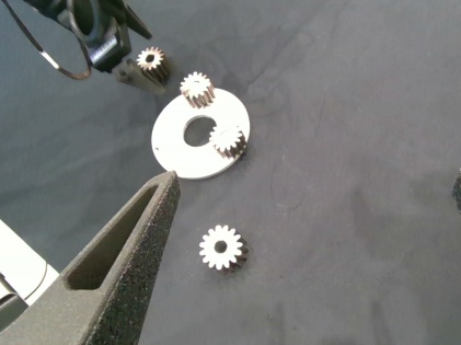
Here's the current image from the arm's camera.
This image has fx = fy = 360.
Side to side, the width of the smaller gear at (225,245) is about 0.051 metres.
